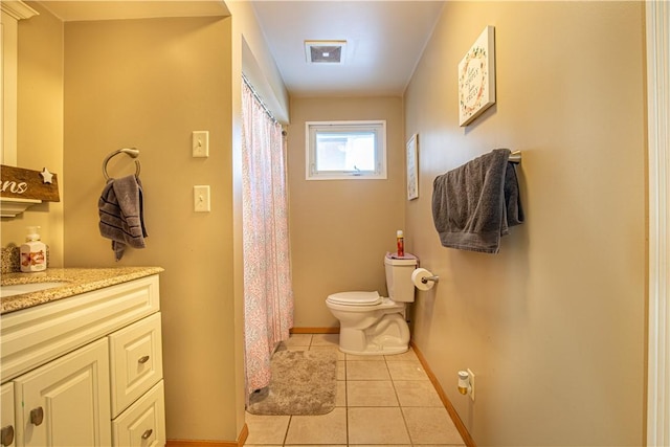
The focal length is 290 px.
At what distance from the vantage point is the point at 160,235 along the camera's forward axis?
4.44 ft

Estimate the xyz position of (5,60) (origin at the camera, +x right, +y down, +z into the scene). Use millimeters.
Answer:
(-1281, -635, 1134)

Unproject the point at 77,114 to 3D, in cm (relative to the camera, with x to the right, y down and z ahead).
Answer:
(-120, -51, 136)

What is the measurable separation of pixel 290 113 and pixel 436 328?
2.25 metres

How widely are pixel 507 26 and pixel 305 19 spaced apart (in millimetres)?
1185

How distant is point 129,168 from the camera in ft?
4.46

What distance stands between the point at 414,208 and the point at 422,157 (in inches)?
17.6

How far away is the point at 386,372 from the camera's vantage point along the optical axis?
206cm

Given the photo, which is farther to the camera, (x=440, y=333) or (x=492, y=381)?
(x=440, y=333)

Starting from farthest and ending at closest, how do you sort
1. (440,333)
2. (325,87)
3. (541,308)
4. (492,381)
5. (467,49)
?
(325,87), (440,333), (467,49), (492,381), (541,308)

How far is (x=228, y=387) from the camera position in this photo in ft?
4.37

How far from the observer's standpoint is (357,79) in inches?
97.2

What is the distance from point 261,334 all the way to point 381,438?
840 millimetres

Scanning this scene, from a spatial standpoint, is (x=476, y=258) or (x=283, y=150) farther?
(x=283, y=150)

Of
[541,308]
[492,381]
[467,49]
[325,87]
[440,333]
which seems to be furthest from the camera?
[325,87]

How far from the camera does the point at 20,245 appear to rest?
46.3 inches

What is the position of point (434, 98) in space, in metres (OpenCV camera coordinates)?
(0.62, -0.77, 1.81)

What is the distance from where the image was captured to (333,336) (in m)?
2.75

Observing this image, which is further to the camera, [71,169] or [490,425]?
[71,169]

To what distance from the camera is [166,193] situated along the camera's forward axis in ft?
4.43

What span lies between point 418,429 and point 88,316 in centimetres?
151

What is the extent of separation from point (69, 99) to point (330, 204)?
1.92 metres

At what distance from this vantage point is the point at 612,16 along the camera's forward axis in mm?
620
